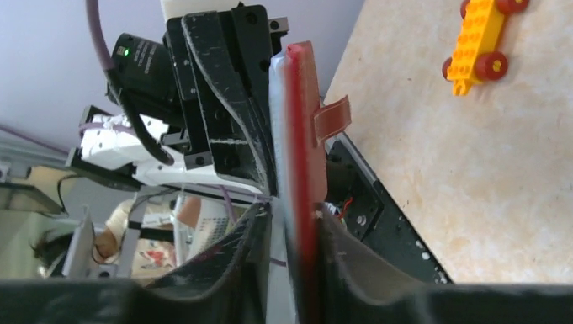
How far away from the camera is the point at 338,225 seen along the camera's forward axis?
11.3 cm

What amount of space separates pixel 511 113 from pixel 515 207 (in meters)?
0.085

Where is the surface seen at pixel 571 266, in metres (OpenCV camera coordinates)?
(0.198, 0.072, 0.242)

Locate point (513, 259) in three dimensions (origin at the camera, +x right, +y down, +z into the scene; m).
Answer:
(0.183, 0.079, 0.284)

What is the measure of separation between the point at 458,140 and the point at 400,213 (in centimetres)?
11.4

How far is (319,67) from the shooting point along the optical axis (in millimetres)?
779

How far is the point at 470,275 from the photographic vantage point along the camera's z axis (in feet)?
1.049

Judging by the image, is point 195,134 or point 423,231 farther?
point 423,231

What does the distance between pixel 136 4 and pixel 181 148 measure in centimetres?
43.0

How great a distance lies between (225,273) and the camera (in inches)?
3.05

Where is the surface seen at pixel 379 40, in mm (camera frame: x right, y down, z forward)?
(151, -197, 584)

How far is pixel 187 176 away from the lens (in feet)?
1.747

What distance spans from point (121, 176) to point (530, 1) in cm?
53.6

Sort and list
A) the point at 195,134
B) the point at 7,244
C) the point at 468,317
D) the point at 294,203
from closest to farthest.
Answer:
1. the point at 468,317
2. the point at 294,203
3. the point at 195,134
4. the point at 7,244

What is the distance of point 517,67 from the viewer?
1.049ft

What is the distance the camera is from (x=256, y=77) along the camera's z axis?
0.679 ft

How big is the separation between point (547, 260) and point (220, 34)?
27.8 cm

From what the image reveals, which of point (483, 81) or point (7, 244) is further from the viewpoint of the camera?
point (7, 244)

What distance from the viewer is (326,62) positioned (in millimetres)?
776

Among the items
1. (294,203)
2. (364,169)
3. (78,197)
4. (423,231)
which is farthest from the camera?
(78,197)

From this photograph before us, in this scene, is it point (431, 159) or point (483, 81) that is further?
point (431, 159)

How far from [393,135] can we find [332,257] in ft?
1.385

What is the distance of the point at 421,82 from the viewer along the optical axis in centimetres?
45.3
